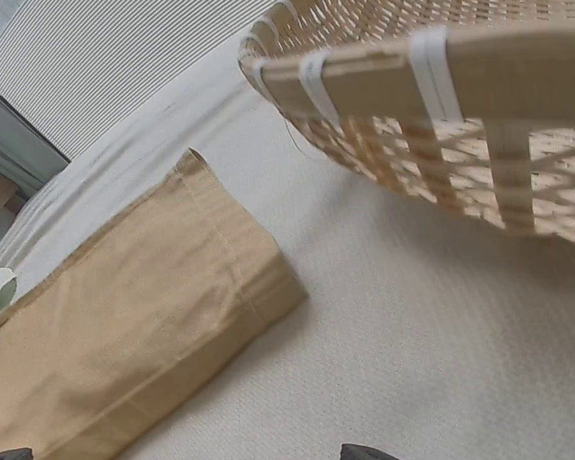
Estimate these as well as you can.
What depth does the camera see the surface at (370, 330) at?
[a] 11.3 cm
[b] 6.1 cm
[a]
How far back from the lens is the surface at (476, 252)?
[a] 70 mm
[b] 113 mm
[b]
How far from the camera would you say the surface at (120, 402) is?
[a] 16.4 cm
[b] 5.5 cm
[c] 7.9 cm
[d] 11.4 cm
[d]
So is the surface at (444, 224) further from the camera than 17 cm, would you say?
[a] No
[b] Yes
[a]
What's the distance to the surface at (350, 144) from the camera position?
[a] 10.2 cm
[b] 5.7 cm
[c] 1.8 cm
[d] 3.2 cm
[a]
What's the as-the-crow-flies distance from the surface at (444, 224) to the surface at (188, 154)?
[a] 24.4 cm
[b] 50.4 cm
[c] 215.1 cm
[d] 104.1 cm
[a]
